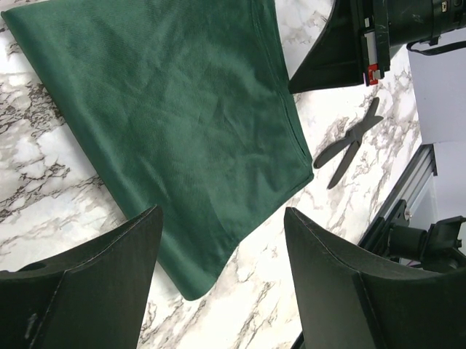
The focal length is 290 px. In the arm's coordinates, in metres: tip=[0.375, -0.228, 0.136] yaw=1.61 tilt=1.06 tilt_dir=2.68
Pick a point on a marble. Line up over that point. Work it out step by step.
Marble: at (57, 205)
Spot straight below the gripper: (139, 200)
Offset right in the image ≈ -0.058 m
Offset up in the image ≈ -0.001 m
Image right, in the arm's axes = (cos(yaw), sin(yaw)) = (cos(1.61), sin(1.61)) = (-0.039, 0.999)
Image up, in the arm's axes = (-sin(yaw), cos(yaw)) = (-0.999, -0.039)
Move = offset right · image right + offset up · image up = -0.058 · (-0.039, 0.999) + (-0.001) · (-0.999, -0.039) = (0.003, -0.058) m
New position = tip + move = (0.375, -0.228) + (0.003, -0.058) = (0.378, -0.286) m
Length of the move = √(0.003² + (-0.058)²) = 0.058 m
Lined up before the move (within 0.02 m)? 0.058 ≥ 0.02, so no
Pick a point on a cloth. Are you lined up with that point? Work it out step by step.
Cloth: at (169, 90)
Spot straight below the gripper: (139, 200)
Offset right in the image ≈ 0.027 m
Offset up in the image ≈ 0.095 m
Image right, in the arm's axes = (cos(yaw), sin(yaw)) = (cos(1.61), sin(1.61)) = (-0.039, 0.999)
Image up, in the arm's axes = (-sin(yaw), cos(yaw)) = (-0.999, -0.039)
Move = offset right · image right + offset up · image up = 0.027 · (-0.039, 0.999) + 0.095 · (-0.999, -0.039) = (-0.096, 0.023) m
New position = tip + move = (0.375, -0.228) + (-0.096, 0.023) = (0.279, -0.205) m
Length of the move = √((-0.096)² + 0.023²) = 0.099 m
Lined up (within 0.02 m)? 0.099 ≥ 0.02, so no
